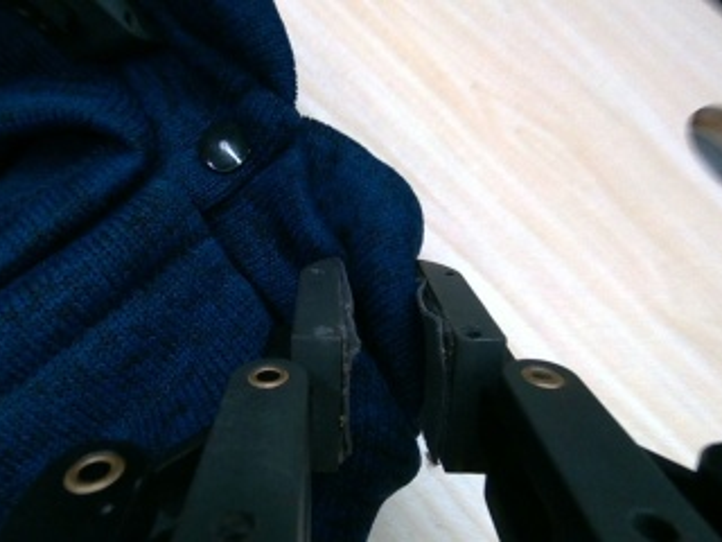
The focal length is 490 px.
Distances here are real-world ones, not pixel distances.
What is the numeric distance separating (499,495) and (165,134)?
0.090 m

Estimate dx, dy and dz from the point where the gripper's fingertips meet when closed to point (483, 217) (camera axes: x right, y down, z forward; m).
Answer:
(0.042, -0.028, 0.068)

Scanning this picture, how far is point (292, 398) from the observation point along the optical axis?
0.206 ft

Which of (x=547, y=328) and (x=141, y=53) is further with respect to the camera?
(x=547, y=328)

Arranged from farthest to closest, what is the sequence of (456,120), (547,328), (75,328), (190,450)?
1. (456,120)
2. (547,328)
3. (75,328)
4. (190,450)

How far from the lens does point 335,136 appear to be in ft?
0.340

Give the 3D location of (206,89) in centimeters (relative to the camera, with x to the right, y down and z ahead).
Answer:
(-3.2, -3.7, 9.8)

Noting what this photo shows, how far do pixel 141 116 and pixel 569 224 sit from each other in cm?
15.6

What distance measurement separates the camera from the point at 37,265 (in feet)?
0.287

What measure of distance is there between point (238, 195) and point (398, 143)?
0.097 m

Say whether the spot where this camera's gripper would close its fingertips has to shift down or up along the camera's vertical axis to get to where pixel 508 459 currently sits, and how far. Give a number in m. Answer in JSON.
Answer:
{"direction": "down", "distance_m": 0.018}

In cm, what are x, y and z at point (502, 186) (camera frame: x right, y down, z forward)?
(5.3, -3.2, 18.9)

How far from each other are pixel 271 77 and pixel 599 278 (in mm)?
144

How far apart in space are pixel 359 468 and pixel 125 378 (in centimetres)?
4.5

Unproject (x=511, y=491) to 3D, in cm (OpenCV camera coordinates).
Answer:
(2.1, 3.1, 6.9)

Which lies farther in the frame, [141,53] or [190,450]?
[141,53]

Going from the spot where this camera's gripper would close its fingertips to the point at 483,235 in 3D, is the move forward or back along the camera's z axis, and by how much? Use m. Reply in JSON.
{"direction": "forward", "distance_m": 0.066}

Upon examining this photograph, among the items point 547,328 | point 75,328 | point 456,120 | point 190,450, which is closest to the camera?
point 190,450

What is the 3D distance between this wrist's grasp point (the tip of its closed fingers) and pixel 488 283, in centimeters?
7.2

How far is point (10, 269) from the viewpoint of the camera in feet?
0.281

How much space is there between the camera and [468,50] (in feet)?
0.698

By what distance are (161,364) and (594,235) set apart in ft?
0.544

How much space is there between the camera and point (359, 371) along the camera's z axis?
0.285 ft

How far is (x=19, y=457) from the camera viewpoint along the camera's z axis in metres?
0.080

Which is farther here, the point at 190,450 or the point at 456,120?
the point at 456,120

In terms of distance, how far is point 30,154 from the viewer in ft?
0.317

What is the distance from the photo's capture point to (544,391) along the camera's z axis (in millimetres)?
67
